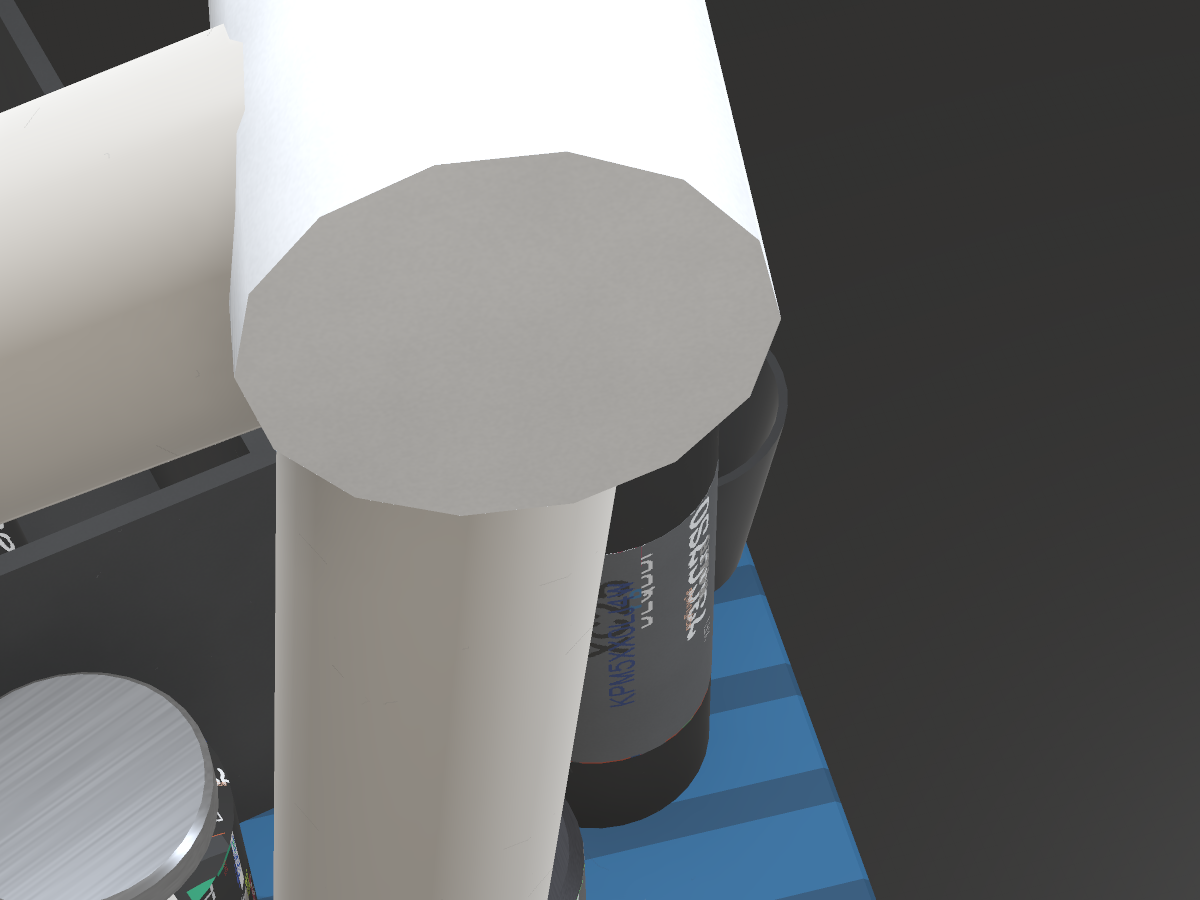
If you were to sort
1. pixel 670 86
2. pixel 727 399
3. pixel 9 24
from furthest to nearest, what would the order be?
1. pixel 9 24
2. pixel 727 399
3. pixel 670 86

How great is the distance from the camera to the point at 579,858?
72.9 centimetres

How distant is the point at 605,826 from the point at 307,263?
0.563 metres

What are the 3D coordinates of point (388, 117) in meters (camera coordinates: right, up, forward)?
(-0.025, 0.039, 0.312)

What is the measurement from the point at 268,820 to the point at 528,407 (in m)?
0.545

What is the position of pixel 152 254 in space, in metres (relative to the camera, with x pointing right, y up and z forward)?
(-0.057, 0.025, 0.335)

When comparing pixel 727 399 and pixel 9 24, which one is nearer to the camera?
pixel 727 399

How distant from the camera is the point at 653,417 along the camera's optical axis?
34.6 centimetres

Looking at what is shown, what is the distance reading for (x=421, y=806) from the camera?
17.15 inches

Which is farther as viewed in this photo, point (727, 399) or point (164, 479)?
point (164, 479)

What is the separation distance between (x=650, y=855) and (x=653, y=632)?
4.16 inches

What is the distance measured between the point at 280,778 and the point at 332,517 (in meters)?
0.094

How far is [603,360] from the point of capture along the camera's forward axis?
13.21 inches

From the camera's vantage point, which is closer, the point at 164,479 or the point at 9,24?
the point at 9,24

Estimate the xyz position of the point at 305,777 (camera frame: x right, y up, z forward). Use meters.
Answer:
(-0.050, -0.055, 0.447)

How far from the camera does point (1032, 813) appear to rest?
194.7 cm

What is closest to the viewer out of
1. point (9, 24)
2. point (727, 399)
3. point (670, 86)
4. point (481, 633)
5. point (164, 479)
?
point (670, 86)

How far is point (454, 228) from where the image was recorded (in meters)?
0.313

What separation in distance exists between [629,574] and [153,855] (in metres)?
0.155

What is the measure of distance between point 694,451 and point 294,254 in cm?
42.0

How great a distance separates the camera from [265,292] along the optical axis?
0.317 meters

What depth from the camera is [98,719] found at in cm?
71.7

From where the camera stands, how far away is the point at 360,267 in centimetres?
31.6
